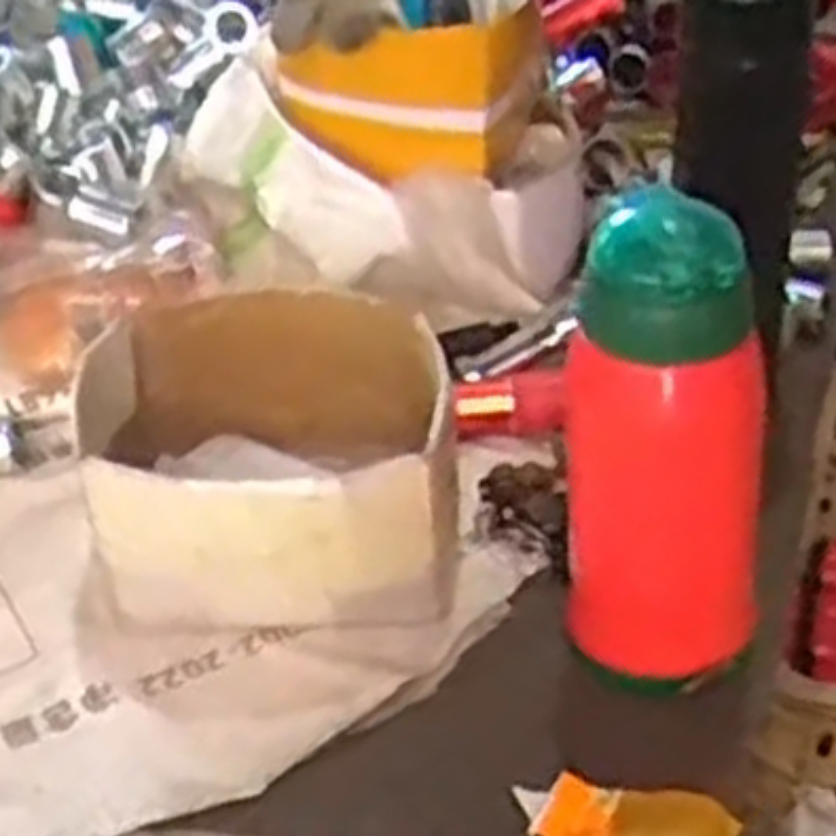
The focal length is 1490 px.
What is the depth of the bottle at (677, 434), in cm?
59.7
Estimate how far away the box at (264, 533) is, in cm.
69.3
